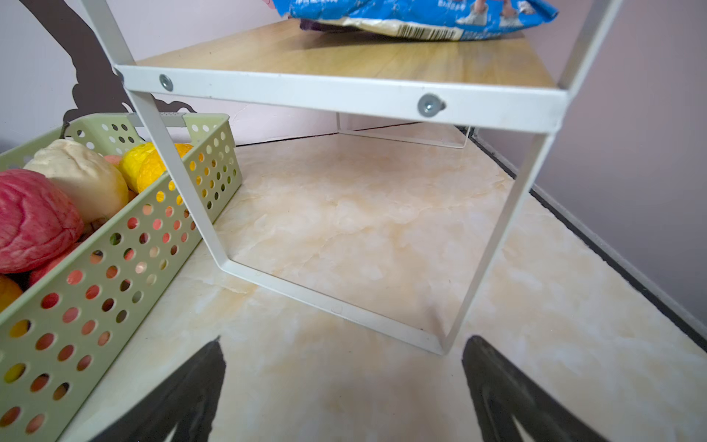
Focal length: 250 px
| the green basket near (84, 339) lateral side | Left |
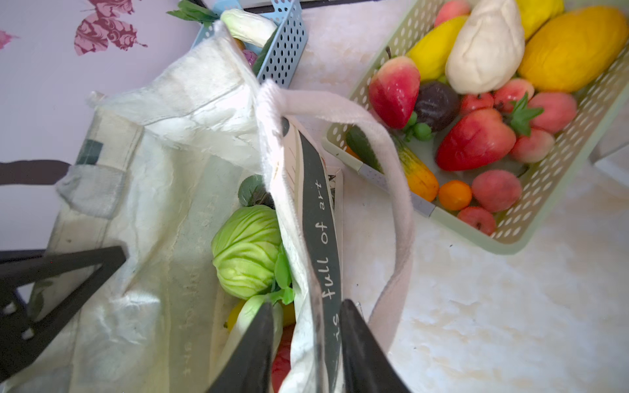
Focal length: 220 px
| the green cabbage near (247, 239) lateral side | Left |
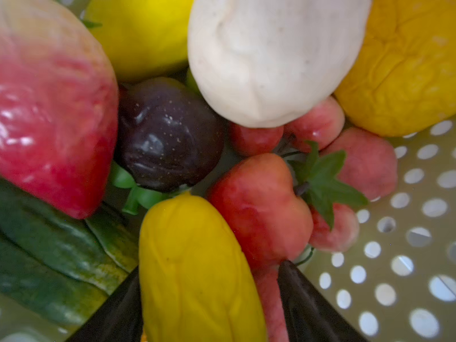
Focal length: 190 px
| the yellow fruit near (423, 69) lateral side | Right |
